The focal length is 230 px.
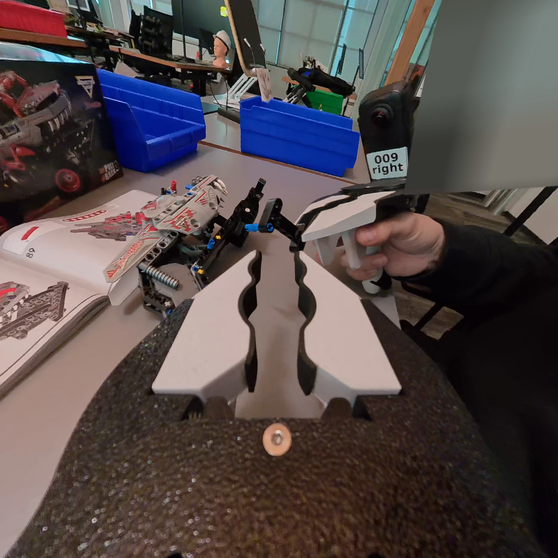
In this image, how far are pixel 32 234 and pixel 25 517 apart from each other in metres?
0.230

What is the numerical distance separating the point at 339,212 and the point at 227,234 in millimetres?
123

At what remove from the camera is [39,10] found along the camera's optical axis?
4.257 ft

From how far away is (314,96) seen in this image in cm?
128.9

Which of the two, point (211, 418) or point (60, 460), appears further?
point (60, 460)

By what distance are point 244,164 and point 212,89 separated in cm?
425.5

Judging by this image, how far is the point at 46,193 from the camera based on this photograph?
278mm

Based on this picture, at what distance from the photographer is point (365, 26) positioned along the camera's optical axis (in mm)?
4731

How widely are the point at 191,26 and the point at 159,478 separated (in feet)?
20.659

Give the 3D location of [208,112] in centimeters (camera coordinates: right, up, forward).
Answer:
(-26.0, 61.4, 86.4)

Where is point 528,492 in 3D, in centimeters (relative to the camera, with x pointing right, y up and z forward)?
(15.1, -13.0, 14.2)

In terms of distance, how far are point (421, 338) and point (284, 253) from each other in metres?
0.200

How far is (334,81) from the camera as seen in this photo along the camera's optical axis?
2.198m

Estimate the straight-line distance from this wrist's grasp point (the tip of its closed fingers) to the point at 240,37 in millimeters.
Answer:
1106

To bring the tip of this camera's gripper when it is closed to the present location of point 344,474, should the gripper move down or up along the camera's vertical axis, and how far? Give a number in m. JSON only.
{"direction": "down", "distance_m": 0.052}

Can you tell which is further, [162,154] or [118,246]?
[162,154]

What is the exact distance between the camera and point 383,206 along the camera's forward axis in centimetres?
18.2

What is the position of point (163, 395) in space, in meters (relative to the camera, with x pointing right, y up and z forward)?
(-0.031, -0.031, 0.062)

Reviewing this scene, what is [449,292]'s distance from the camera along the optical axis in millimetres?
283

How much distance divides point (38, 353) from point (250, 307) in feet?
0.559

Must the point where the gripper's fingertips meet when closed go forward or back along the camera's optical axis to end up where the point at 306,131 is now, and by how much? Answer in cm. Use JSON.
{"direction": "forward", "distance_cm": 37.7}

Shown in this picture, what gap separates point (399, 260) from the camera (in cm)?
25.6

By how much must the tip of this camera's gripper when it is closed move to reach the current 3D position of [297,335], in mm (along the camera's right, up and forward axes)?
(18, -68, 71)

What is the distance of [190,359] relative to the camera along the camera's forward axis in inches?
2.80

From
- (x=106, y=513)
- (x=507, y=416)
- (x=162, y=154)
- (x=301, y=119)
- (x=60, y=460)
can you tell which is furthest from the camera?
(x=301, y=119)

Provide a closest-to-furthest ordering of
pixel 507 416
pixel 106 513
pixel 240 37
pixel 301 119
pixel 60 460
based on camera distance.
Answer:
pixel 106 513, pixel 60 460, pixel 507 416, pixel 301 119, pixel 240 37

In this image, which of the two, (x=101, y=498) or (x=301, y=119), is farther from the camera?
(x=301, y=119)
